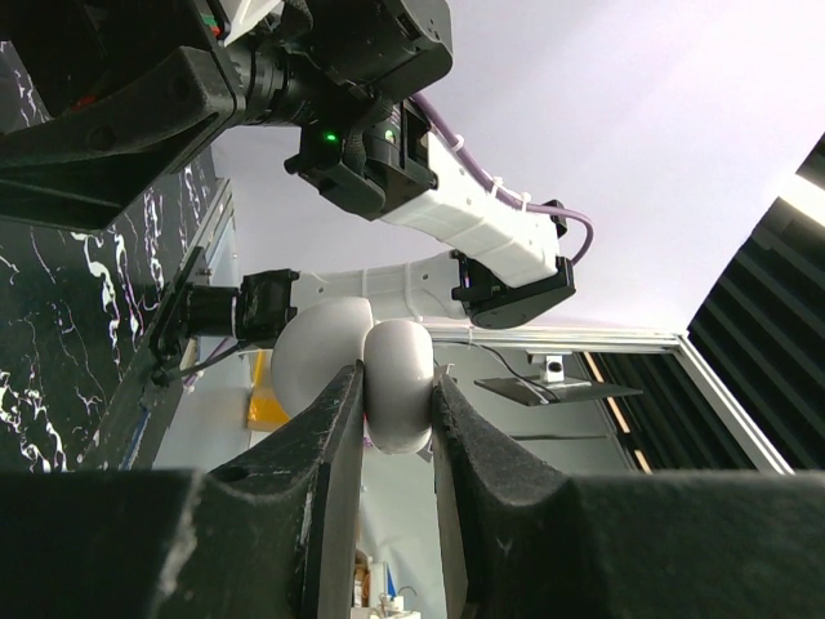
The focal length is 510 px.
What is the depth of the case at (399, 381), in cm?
14.6
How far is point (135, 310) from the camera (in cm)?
46.8
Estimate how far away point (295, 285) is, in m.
0.571
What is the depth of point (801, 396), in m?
1.924
